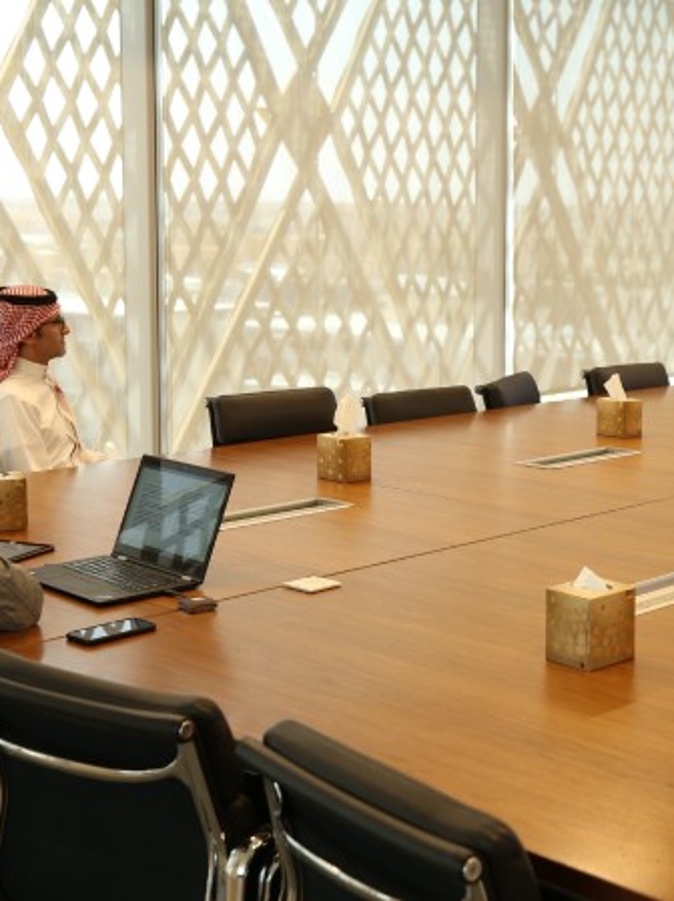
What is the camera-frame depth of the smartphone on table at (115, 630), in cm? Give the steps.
Opposite edges: (69, 642), (152, 622)
Actual size across the view ~ 13.4 cm
Apparent size = sqrt((152 - 69)**2 + (642 - 622)**2) = 85 px
Focal length ~ 1550 px
Depth = focal length * actual size / apparent size = 1550 * 13.4 / 85 = 244.4 cm
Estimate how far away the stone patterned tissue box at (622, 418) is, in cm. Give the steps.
Opposite edges: (595, 418), (642, 418)
Actual size across the view ~ 13.8 cm
Apparent size = 642 - 595 = 47 px
Depth = focal length * actual size / apparent size = 1550 * 13.8 / 47 = 455.1 cm
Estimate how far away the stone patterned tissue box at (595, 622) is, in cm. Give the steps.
Opposite edges: (544, 627), (636, 627)
Actual size across the view ~ 13.4 cm
Apparent size = 636 - 544 = 92 px
Depth = focal length * actual size / apparent size = 1550 * 13.4 / 92 = 225.8 cm
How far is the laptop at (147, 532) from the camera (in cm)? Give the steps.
Opposite edges: (34, 571), (208, 571)
Actual size across the view ~ 31.3 cm
Apparent size = 208 - 34 = 174 px
Depth = focal length * actual size / apparent size = 1550 * 31.3 / 174 = 278.8 cm
